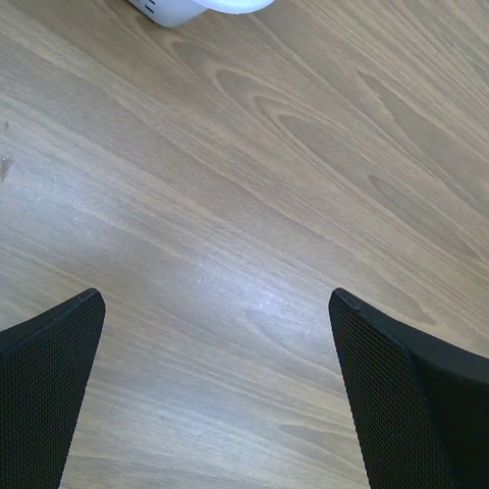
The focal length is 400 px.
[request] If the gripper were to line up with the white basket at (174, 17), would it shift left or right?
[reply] Left.
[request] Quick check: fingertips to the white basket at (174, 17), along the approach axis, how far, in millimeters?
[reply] 189 millimeters.
